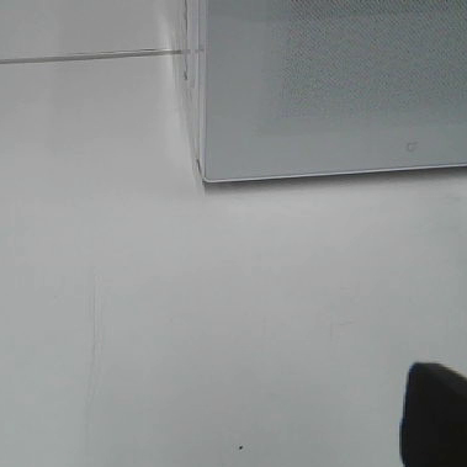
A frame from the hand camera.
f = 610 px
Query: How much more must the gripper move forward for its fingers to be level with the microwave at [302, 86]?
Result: Still 14.8 in.
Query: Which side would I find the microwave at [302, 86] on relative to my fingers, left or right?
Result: My answer: right.
